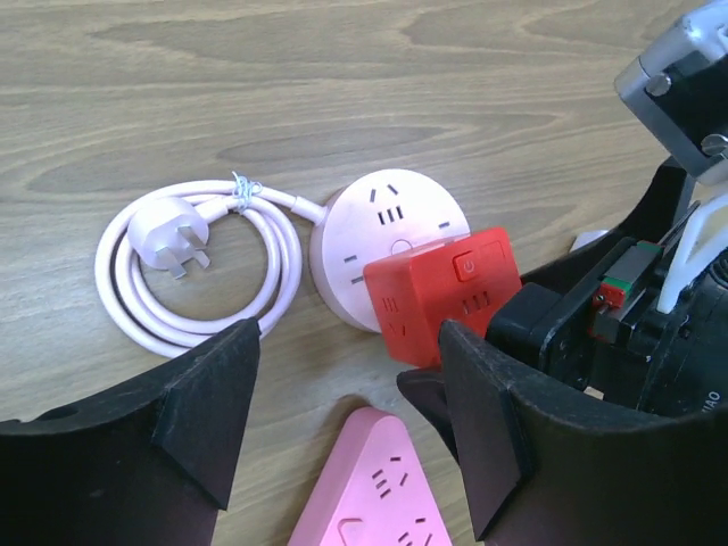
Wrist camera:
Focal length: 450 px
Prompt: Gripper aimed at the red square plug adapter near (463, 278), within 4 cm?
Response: no

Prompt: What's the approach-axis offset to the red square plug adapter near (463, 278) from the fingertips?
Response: Approx. 53 mm.

